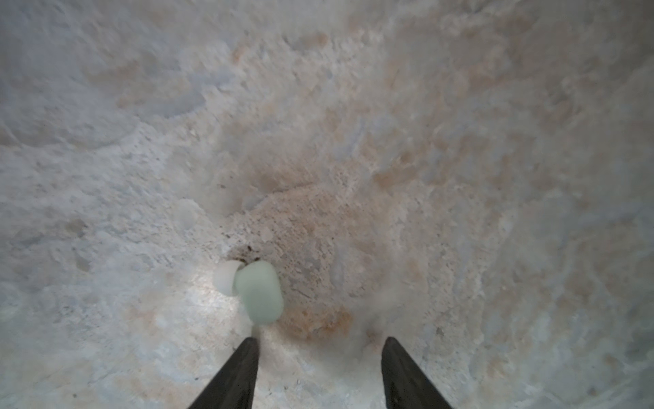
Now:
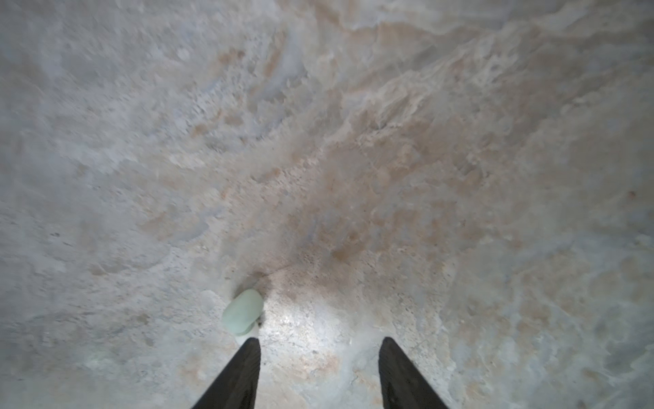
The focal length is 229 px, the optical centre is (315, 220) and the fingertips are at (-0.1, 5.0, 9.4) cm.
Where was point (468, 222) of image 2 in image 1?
[541, 167]
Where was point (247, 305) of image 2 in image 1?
[244, 230]
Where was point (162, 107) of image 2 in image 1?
out of view
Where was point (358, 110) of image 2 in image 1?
out of view
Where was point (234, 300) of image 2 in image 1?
[226, 220]
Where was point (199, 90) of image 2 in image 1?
out of view
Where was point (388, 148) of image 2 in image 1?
[475, 43]
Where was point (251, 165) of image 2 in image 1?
[287, 18]
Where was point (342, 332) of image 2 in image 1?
[364, 284]
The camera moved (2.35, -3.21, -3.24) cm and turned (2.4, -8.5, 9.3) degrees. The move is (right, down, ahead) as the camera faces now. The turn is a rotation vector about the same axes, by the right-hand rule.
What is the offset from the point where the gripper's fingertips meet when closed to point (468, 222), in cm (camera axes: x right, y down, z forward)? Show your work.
Match in image 1: (541, 167)
Lens distortion: small
With the camera's turn undone = (541, 167) rotated by (-2.4, 8.5, -9.3) degrees = (602, 124)
Disparity in x = 602 - 468 = 134 px
Pixels from centre = 602 - 315 = 287 px
Depth = (focal length · move right - pixels from centre · move ahead) / disparity = (229 · 2.35 - 287 · (-3.24)) / 134 = (538.15 - (-929.88)) / 134 = 1468.03 / 134 = 11.0 cm
Right of the camera = (x - centre x) · depth / focal length = (468 - 315) · 11.0 / 229 = 7.3 cm
Down from the camera = (y - centre y) · depth / focal length = (222 - 220) · 11.0 / 229 = 0.1 cm
From the fingertips = (right, down, depth) - fingertips = (7.3, 0.1, 11.0) - (-0.1, 5.0, 9.4) = (7.4, -4.9, 1.6) cm
If I closed now, would that point be between the fingertips? no
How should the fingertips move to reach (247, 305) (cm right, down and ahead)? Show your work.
Match in image 1: (244, 230)
Lens distortion: small, but non-square pixels can throw off triangulation
Depth ≈ 11.5 cm
Right of the camera ≈ -3.4 cm
Down from the camera ≈ 3.9 cm
From the fingertips = (right, down, depth) - fingertips = (-3.4, 3.9, 11.5) - (-0.1, 5.0, 9.4) = (-3.3, -1.1, 2.1) cm
If I closed now, would that point be between the fingertips? no
